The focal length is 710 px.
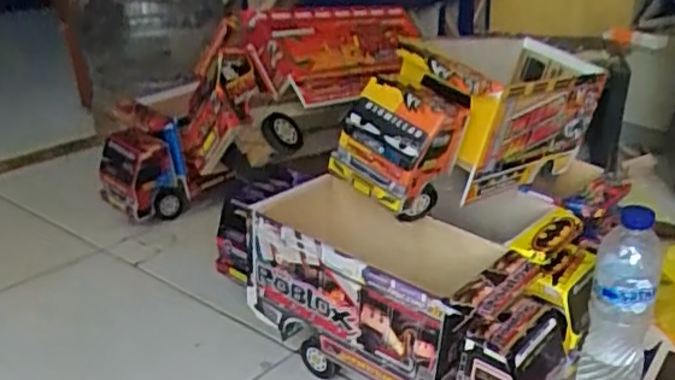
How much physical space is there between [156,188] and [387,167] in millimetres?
523

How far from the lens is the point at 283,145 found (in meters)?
0.825

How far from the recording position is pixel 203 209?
44.21 inches

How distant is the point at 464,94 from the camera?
697 millimetres

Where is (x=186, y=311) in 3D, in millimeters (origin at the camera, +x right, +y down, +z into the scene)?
(-190, 156, 925)

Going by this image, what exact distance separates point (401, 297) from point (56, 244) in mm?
656

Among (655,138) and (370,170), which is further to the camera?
(655,138)

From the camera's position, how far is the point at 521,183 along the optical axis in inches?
31.95

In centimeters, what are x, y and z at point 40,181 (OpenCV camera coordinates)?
(-48.9, -1.0, 126.3)

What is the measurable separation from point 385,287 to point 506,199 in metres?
0.225

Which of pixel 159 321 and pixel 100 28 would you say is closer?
pixel 159 321

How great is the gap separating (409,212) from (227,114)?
0.216 metres

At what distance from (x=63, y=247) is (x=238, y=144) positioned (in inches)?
15.73

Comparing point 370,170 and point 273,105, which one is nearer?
point 370,170

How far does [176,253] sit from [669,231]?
2.485 feet

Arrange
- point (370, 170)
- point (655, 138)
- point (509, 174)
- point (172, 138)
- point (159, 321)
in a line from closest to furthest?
point (370, 170) < point (509, 174) < point (159, 321) < point (172, 138) < point (655, 138)

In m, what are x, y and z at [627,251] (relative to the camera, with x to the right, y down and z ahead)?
(0.285, 0.060, 0.662)

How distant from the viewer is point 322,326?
28.46 inches

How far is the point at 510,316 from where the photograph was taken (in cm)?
65.4

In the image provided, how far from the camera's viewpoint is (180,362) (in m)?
0.849

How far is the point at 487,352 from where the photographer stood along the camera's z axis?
2.039 ft

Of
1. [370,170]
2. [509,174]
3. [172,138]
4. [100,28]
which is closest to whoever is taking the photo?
[370,170]

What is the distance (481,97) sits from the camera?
0.697m
